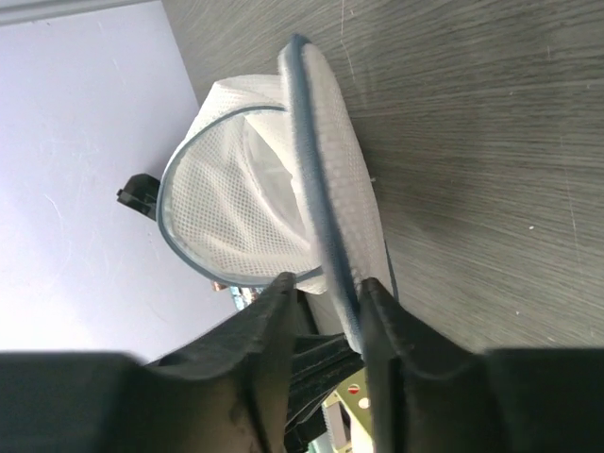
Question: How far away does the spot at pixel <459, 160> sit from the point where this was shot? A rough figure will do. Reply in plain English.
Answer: From where the picture was taken, the spot at pixel <459, 160> is about 216 millimeters away.

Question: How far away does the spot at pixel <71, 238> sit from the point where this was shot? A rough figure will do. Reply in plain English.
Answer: From where the picture was taken, the spot at pixel <71, 238> is about 804 millimeters away.

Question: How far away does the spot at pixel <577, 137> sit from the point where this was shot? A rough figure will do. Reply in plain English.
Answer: From where the picture was taken, the spot at pixel <577, 137> is about 151 millimeters away.

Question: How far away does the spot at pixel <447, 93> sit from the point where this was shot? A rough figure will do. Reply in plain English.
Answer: From where the picture was taken, the spot at pixel <447, 93> is about 204 millimeters away.

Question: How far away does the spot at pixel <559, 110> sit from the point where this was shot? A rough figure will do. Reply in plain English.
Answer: From where the picture was taken, the spot at pixel <559, 110> is about 154 millimeters away.

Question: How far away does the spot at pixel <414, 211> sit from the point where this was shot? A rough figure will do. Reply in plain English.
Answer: From where the picture was taken, the spot at pixel <414, 211> is about 273 millimeters away.

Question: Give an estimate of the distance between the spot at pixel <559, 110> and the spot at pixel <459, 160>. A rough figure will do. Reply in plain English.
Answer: Measured in 3D, the distance from the spot at pixel <559, 110> to the spot at pixel <459, 160> is 65 millimeters.

